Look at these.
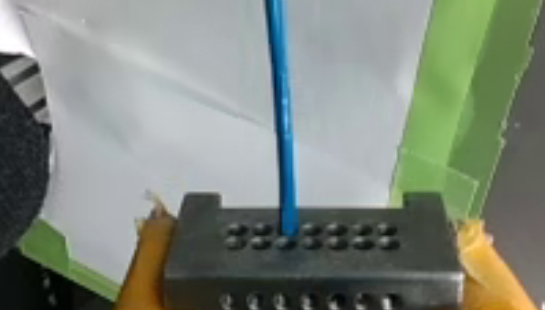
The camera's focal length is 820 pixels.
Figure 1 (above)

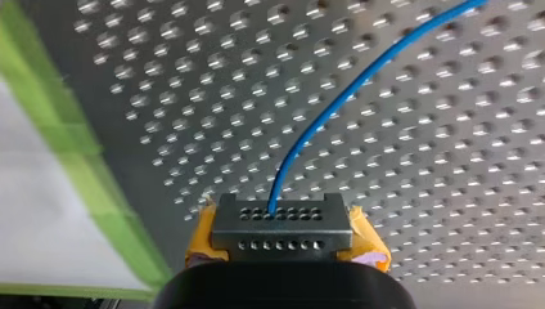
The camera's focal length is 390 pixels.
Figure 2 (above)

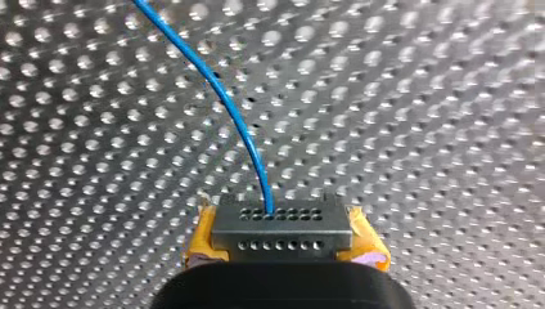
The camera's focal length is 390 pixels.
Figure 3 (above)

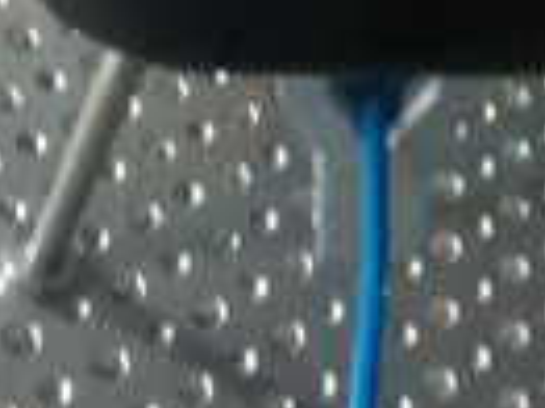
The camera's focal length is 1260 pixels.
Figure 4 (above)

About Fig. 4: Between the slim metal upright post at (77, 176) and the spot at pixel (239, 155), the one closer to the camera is the slim metal upright post at (77, 176).
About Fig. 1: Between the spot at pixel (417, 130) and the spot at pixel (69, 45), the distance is 0.246 m.
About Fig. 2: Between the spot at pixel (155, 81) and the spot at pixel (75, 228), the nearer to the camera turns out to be the spot at pixel (155, 81).
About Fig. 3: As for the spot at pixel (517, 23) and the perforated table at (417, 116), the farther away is the perforated table at (417, 116).
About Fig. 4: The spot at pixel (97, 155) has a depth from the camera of 0.250 m.
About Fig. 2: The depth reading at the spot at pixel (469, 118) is 0.217 m.
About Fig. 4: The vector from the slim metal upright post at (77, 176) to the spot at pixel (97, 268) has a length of 0.043 m.
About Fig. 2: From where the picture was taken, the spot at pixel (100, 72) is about 0.234 m away.
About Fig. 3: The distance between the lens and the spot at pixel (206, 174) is 0.294 m.
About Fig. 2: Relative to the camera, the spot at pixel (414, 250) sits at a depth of 0.298 m.
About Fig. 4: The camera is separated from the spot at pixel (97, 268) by 0.292 m.
